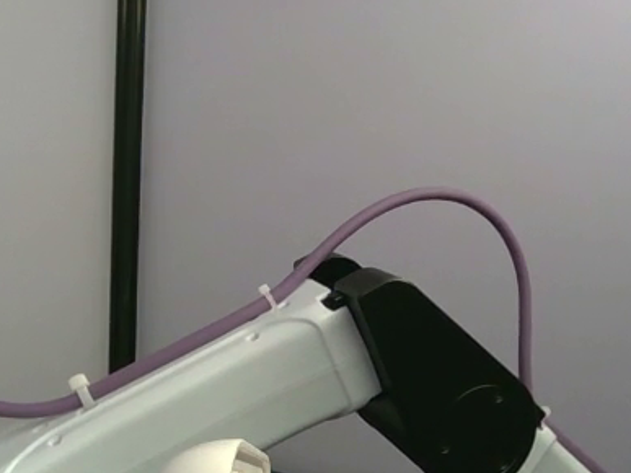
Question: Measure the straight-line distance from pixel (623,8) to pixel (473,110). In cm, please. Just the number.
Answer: 18.4

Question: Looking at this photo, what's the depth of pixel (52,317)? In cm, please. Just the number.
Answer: 95.0

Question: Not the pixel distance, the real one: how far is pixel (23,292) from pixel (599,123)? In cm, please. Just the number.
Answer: 71.6

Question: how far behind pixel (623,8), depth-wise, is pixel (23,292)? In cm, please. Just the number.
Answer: 15.3

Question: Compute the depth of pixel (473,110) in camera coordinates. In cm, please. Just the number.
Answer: 82.2

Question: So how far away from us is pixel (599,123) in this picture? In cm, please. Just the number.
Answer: 76.4

